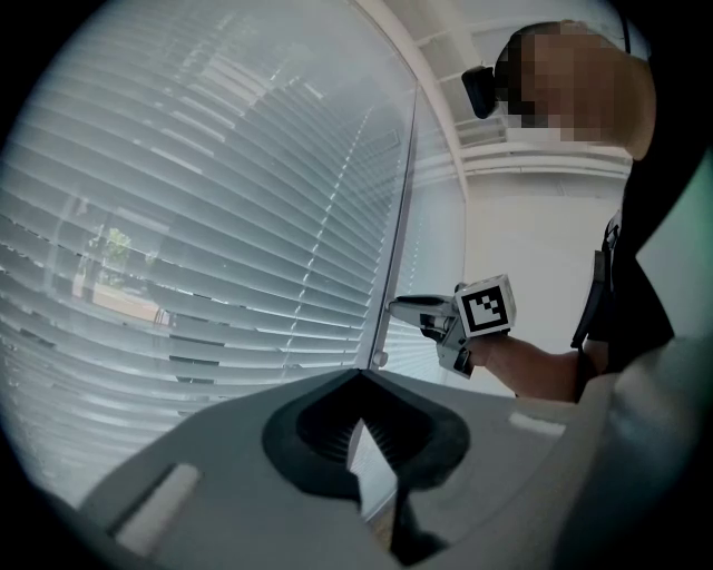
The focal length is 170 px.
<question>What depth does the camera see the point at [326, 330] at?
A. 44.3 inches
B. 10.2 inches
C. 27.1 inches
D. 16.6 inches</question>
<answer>B.</answer>
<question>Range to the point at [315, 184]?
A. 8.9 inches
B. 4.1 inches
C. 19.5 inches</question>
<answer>A.</answer>
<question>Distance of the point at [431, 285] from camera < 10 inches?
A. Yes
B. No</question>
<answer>B.</answer>
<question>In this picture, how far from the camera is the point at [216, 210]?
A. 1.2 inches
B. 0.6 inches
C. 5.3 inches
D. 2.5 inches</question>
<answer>C.</answer>
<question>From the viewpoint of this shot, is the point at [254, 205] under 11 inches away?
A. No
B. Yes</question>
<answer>B.</answer>
